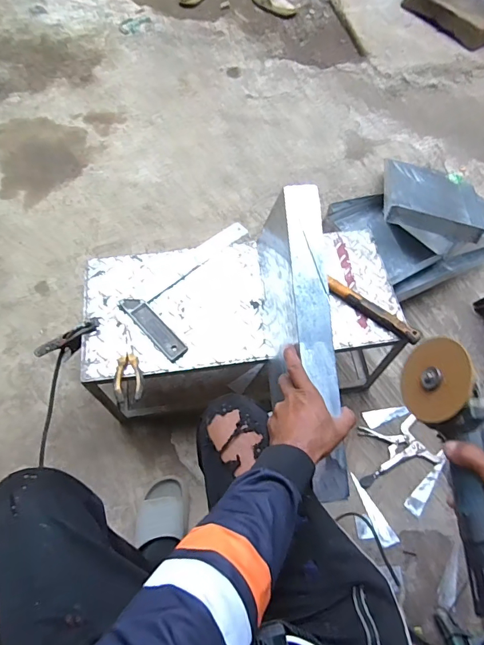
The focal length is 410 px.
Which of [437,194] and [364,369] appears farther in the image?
[437,194]

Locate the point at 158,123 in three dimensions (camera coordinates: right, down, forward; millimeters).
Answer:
(-333, -790, 1614)

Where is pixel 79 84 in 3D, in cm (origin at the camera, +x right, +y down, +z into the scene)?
(-69.2, -101.3, 172.6)

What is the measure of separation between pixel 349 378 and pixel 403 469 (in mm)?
257

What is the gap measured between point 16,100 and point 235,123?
2.993 ft

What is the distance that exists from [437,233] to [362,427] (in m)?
0.569

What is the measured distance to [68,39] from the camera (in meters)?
1.872

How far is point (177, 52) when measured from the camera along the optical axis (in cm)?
183.3

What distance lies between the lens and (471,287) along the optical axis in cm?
127.0

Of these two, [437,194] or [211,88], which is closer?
[437,194]

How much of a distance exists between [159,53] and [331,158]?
3.224ft

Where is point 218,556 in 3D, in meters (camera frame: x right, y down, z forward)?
(-0.020, 0.205, 0.355)

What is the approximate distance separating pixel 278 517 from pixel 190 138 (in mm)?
1499

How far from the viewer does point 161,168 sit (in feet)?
4.882

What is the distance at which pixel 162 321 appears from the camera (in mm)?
846

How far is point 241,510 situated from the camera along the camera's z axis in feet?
1.327

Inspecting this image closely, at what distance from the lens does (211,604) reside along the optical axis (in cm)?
31.9

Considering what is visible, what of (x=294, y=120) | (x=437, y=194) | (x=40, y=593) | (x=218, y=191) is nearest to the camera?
(x=40, y=593)

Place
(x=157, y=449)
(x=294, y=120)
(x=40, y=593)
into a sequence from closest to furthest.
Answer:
(x=40, y=593), (x=157, y=449), (x=294, y=120)

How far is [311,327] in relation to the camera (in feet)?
1.875

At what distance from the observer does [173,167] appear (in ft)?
4.896

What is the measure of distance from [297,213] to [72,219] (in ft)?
3.398

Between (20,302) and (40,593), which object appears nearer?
(40,593)
